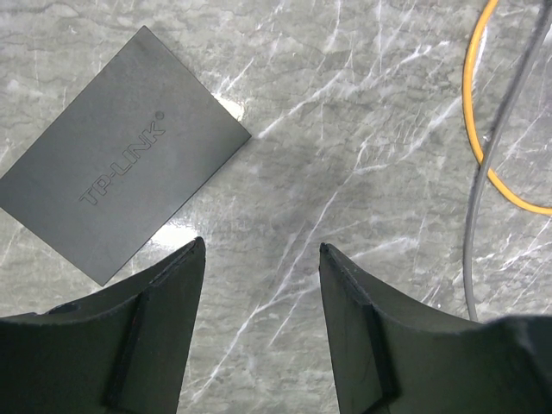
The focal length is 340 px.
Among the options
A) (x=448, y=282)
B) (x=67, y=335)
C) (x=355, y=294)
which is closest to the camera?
(x=67, y=335)

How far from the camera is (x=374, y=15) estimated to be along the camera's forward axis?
25.6 centimetres

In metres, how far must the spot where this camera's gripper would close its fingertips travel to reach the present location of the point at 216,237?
0.136

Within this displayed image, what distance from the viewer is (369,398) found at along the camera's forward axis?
0.075 metres

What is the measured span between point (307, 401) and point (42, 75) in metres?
0.353

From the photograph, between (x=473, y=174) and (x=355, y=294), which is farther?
(x=473, y=174)

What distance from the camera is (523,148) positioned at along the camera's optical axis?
29.3 cm

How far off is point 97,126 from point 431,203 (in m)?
0.271

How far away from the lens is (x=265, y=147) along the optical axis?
0.267 m

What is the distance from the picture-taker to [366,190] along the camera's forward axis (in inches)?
11.20

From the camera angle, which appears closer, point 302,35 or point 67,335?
point 67,335

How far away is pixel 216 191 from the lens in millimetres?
270

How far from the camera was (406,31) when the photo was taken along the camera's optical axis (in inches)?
10.28

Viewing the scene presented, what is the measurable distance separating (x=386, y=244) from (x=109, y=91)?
247 mm

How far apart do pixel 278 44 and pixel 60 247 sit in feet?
0.719

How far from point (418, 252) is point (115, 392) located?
283mm

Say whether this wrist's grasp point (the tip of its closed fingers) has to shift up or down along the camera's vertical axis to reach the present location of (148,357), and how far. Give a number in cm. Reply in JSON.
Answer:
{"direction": "down", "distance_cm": 2.1}

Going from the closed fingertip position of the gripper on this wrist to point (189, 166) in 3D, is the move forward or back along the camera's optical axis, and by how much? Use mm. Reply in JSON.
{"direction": "forward", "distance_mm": 91}

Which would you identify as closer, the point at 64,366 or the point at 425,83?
the point at 64,366

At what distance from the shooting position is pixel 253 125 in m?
0.263

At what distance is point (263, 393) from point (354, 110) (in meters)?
0.267

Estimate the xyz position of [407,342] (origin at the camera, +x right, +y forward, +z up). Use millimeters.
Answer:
(21, 53, -21)

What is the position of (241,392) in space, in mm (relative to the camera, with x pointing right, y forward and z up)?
(-31, 312, -171)

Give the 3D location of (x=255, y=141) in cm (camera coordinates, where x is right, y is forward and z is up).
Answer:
(-1.5, 26.5, 5.3)

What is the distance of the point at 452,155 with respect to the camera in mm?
287

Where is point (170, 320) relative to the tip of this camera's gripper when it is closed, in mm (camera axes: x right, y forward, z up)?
(-26, -45, -17)

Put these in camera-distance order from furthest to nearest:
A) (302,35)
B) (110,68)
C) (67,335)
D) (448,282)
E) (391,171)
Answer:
(448,282) → (391,171) → (302,35) → (110,68) → (67,335)
